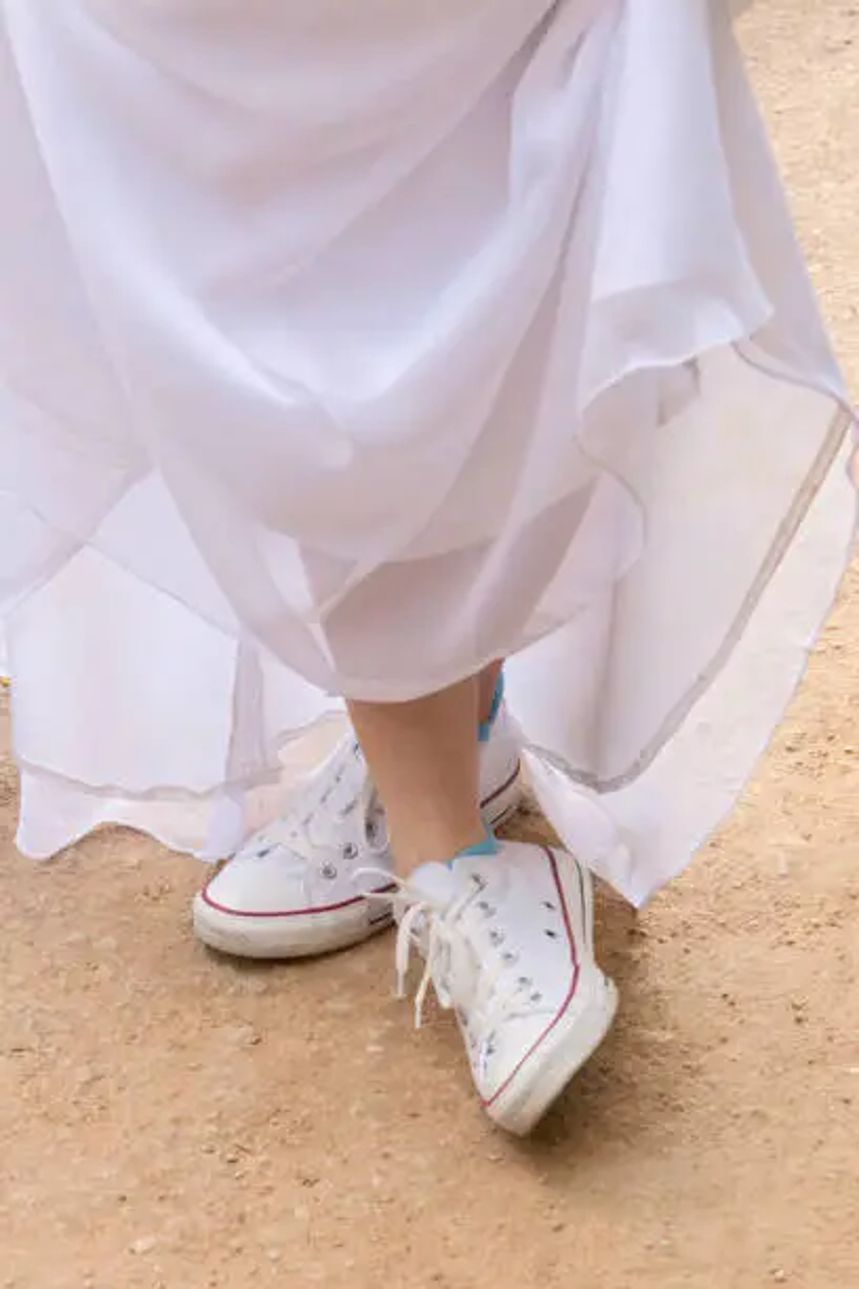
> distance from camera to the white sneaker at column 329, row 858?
about 1.99 m
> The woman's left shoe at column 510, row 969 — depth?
about 1.84 m
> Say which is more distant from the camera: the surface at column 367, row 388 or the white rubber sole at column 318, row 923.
the white rubber sole at column 318, row 923
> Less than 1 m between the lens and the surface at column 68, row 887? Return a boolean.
false
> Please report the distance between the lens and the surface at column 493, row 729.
about 2.02 m
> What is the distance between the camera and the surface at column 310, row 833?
about 2.01 m
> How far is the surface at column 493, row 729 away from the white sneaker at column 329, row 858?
about 0.14 m
